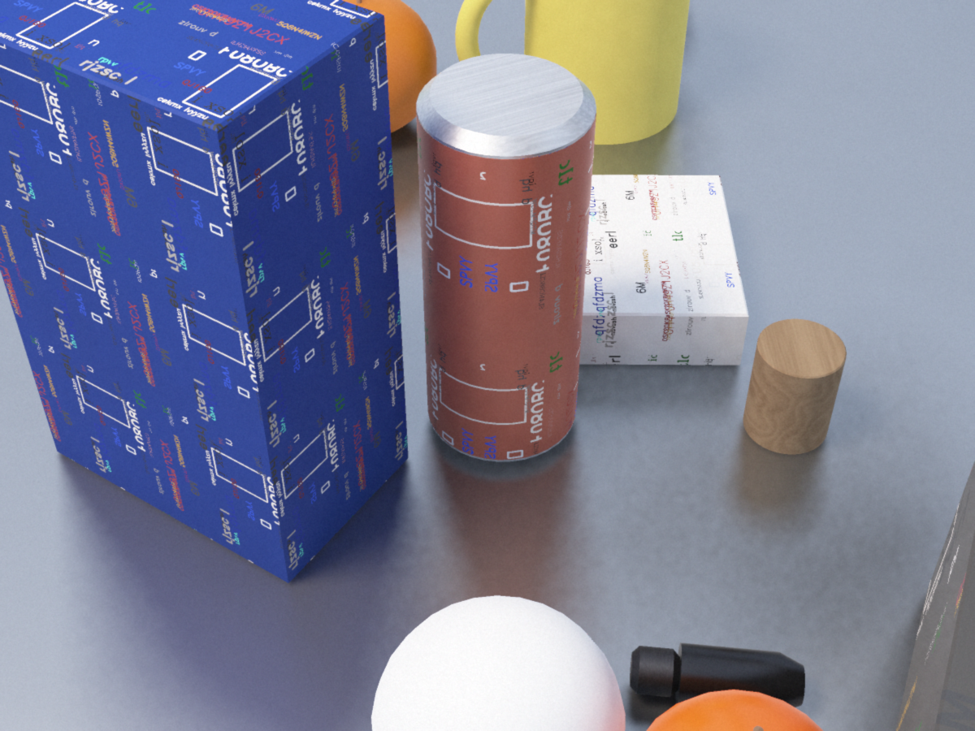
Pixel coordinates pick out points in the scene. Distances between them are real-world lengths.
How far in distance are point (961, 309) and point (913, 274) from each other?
0.03m

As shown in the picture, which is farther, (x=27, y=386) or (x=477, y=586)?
(x=27, y=386)

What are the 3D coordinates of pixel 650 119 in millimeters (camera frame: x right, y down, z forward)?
(74, -111, 611)

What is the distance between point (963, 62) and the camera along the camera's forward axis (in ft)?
2.19

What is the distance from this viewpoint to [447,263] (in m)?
0.41

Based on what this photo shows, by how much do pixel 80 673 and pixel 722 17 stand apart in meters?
0.47

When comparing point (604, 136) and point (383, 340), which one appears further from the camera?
point (604, 136)

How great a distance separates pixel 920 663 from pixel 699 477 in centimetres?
11.4

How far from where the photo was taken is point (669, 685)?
0.39 metres

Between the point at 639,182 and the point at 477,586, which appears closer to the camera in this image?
the point at 477,586

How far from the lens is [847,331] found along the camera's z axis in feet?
1.71

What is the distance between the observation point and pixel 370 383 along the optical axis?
426 mm

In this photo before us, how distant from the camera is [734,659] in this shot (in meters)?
0.39

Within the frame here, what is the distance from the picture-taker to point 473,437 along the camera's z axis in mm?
460

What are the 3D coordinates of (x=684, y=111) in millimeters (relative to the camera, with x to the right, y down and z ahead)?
(92, -119, 633)

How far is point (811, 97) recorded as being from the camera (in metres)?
0.64

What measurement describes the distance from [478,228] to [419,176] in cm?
2.7
